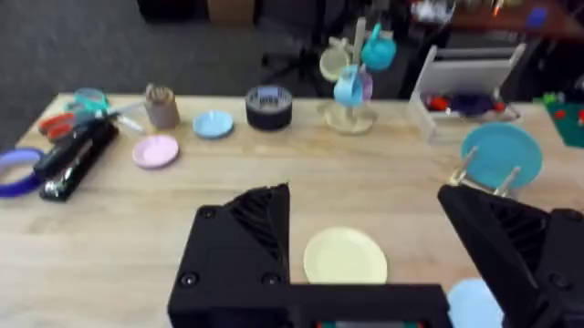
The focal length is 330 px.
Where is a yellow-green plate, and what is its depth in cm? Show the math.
Pixel: (345, 255)
Endpoints: (303, 255), (384, 255)
Apparent size = 384 − 303 = 81 px
Actual size ≈ 11.6 cm
Distance from the camera = focal length × actual size / apparent size = 330 × 11.6 / 81 = 47.3 cm
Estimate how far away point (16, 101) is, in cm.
220.7
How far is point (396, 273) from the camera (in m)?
0.458
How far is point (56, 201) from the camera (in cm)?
52.6
